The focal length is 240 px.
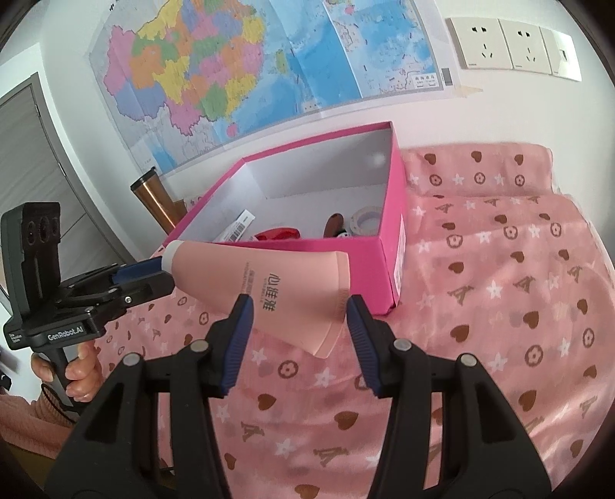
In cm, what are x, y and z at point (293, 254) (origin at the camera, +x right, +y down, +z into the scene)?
(-0.3, 0.8, 13.6)

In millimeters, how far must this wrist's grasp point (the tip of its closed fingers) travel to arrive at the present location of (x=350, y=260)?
60

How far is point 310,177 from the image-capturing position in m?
0.417

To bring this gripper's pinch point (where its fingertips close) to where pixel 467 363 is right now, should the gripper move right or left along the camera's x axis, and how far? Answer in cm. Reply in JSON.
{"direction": "right", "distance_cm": 5.8}

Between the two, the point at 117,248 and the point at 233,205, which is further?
the point at 117,248

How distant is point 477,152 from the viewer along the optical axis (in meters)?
0.263

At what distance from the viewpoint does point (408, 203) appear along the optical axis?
315 millimetres

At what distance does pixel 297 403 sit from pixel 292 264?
13.7 cm

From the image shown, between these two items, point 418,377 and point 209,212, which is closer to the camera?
point 418,377

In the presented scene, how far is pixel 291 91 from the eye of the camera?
348 mm

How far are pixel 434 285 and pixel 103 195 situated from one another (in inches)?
62.82

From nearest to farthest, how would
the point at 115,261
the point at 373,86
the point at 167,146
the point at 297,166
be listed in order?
the point at 373,86, the point at 297,166, the point at 167,146, the point at 115,261

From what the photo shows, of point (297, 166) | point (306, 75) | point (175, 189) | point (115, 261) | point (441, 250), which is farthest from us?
point (115, 261)

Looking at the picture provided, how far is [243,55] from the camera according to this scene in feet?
1.048

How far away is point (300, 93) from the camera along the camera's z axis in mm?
345

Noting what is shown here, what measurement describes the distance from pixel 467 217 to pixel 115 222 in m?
1.674

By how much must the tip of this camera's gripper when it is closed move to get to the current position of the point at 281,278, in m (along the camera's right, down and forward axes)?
(-0.011, -0.016, 0.002)

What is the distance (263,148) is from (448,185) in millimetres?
355

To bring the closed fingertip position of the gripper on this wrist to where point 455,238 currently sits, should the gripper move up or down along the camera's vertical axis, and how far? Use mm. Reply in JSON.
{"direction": "up", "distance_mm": 39}

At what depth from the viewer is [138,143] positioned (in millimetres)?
598

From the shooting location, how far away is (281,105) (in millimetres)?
374

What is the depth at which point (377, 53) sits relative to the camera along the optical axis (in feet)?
0.822

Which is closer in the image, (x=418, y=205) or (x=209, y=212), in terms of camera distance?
(x=418, y=205)

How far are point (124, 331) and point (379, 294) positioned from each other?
45.7cm

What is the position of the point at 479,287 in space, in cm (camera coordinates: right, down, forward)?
(17.7, 4.5, 17.8)

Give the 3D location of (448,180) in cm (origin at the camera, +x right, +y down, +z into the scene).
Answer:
(23.6, -9.6, 30.9)

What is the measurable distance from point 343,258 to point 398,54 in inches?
12.72
